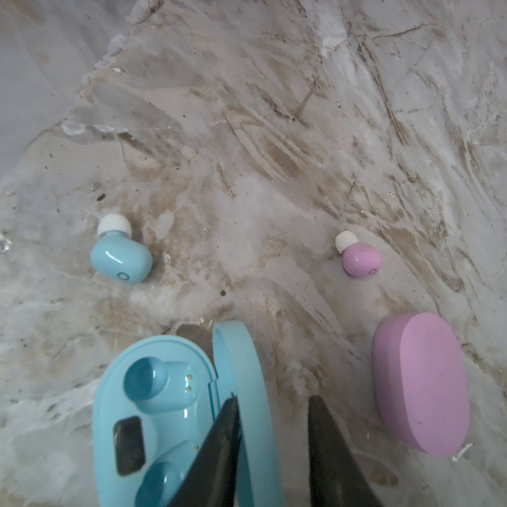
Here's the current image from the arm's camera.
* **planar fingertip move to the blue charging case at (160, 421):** left: 36 mm and down: 1 mm
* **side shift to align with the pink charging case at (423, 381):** right: 70 mm
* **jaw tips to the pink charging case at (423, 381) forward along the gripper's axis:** 28 mm
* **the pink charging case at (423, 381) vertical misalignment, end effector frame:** down: 21 mm
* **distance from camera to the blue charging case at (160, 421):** 93 mm
